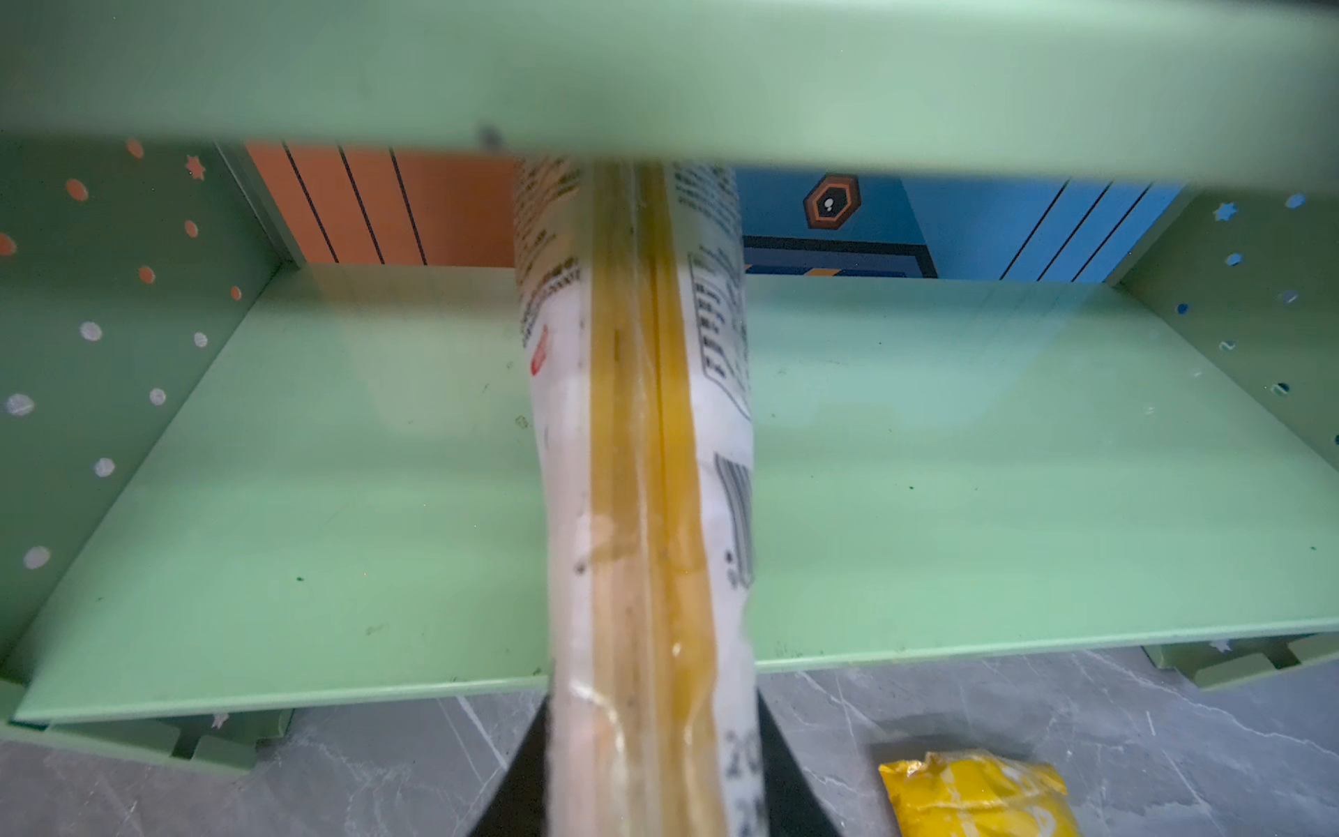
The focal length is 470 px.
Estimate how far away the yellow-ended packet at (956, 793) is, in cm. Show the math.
Physical size ~ 8.6 cm
Opposite edges: (888, 793), (1065, 793)
Size in pixels = 1065 - 888 = 177 px
Depth = focal length * physical size / size in pixels = 470 * 8.6 / 177 = 22.8 cm
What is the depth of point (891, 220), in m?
0.395
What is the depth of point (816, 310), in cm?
25.7
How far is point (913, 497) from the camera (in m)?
0.187
